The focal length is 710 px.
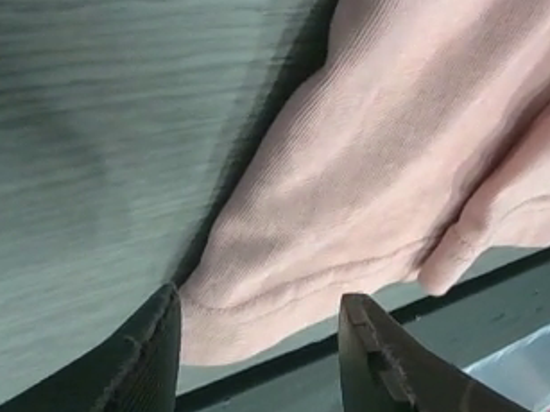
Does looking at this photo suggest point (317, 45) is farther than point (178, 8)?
Yes

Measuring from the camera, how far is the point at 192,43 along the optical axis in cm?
12.7

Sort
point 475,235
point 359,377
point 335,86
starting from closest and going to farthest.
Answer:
point 359,377, point 335,86, point 475,235

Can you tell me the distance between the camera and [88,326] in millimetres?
179

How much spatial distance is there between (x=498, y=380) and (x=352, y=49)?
476 mm

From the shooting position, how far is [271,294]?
0.200 m

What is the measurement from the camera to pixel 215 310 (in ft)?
0.626

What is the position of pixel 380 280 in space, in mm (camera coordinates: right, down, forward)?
(35, 25, 235)

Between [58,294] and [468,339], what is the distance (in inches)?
11.73

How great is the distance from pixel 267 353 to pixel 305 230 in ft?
0.314

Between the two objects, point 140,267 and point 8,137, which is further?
point 140,267

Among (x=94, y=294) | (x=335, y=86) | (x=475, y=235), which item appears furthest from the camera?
(x=475, y=235)

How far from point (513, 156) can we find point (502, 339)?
261 millimetres

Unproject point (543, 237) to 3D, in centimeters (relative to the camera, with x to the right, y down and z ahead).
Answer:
(11.2, 1.3, 29.1)

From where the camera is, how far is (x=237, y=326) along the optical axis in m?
0.200

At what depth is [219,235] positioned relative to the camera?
17.3 cm

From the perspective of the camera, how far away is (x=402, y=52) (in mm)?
149

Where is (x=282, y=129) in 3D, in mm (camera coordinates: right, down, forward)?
(2, -16, 153)

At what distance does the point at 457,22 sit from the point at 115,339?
9.9 centimetres

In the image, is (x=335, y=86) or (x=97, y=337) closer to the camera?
(x=335, y=86)

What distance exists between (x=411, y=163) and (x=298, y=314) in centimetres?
6.2

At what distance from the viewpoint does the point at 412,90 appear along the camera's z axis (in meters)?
0.166

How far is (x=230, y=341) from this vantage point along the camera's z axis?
0.667 ft
